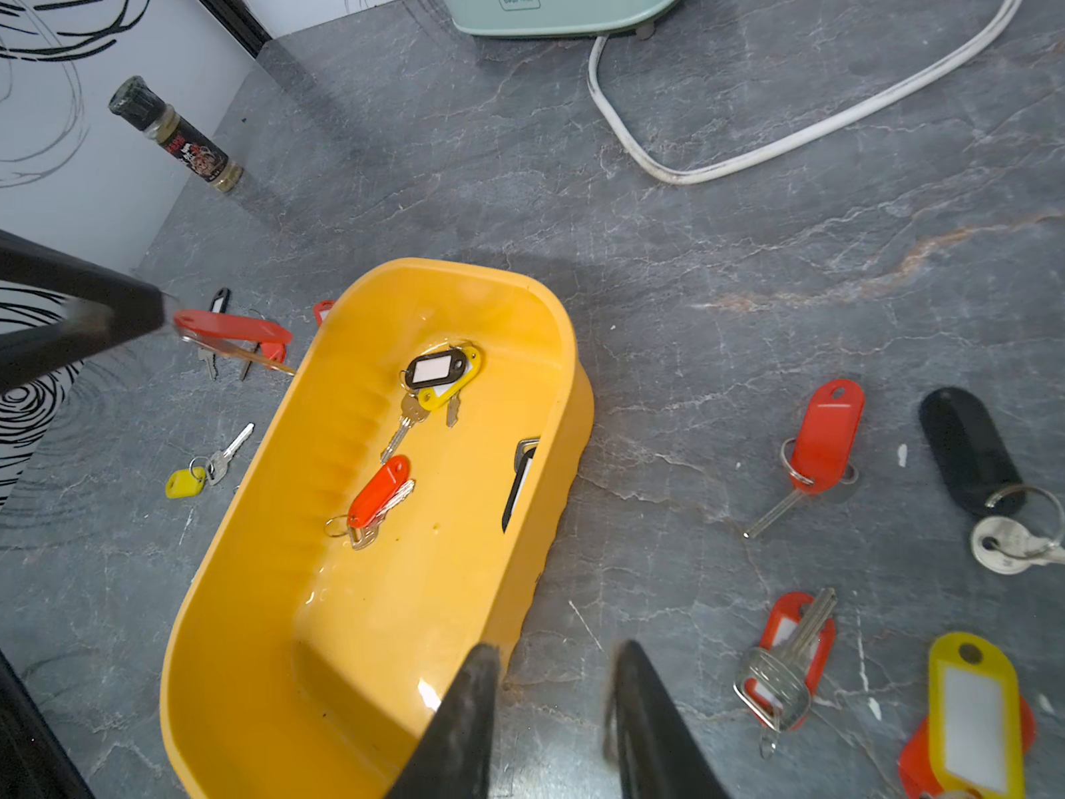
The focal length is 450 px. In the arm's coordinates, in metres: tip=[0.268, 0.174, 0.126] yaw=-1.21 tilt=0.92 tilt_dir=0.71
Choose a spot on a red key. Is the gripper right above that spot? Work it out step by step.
Red key: at (379, 491)
Spot straight below the gripper: (667, 621)
Gap right in the image ≈ -0.170 m
Gap up in the image ≈ 0.064 m
Image right, in the arm's axes = (cos(yaw), sin(yaw)) = (cos(-1.21), sin(-1.21)) = (0.353, -0.936)
Image up, in the arm's axes = (-sin(yaw), cos(yaw)) = (0.936, 0.353)
Move = gap right · image right + gap up · image up = -0.170 · (0.353, -0.936) + 0.064 · (0.936, 0.353) = (0.000, 0.182) m
Goal = tip + move = (0.268, 0.174) + (0.000, 0.182) = (0.268, 0.356) m
Distance to move = √(0.000² + 0.182²) = 0.182 m
Lined up (within 0.02 m)? 0.182 ≥ 0.02, so no
